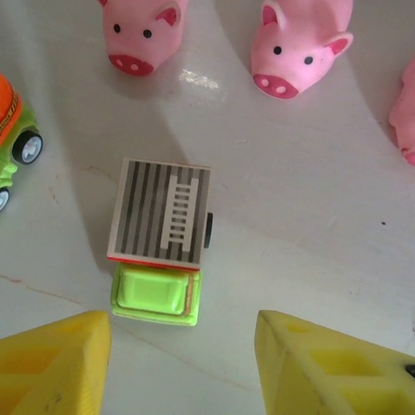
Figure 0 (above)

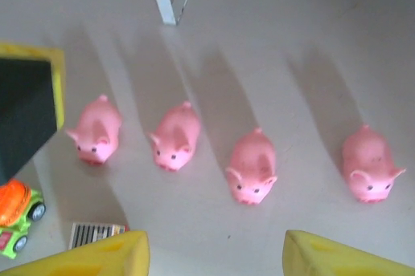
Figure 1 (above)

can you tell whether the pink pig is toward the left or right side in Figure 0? right
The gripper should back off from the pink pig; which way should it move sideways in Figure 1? right
